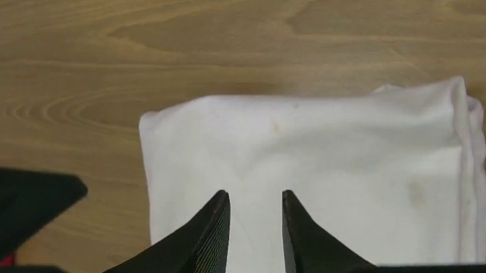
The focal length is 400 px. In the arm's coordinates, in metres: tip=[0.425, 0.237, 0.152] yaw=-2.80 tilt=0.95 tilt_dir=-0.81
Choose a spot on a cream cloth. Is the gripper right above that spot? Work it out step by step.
Cream cloth: at (384, 165)
Spot straight below the gripper: (346, 172)
Offset right in the picture ~ 0.022 m
Offset up in the picture ~ 0.005 m
Picture right, in the arm's axes = (cos(yaw), sin(yaw)) = (cos(-2.80), sin(-2.80)) = (-0.942, -0.335)
Picture up, in the arm's axes = (-sin(yaw), cos(yaw)) = (0.335, -0.942)
Move = offset right * picture right + offset up * picture up = 0.022 * (-0.942, -0.335) + 0.005 * (0.335, -0.942) = (-0.019, -0.012) m
Target = tip + move = (0.425, 0.237) + (-0.019, -0.012) = (0.406, 0.225) m
Length of the move = sqrt((-0.019)**2 + (-0.012)**2) = 0.022 m
Lined up (within 0.02 m)? 0.022 >= 0.02, so no
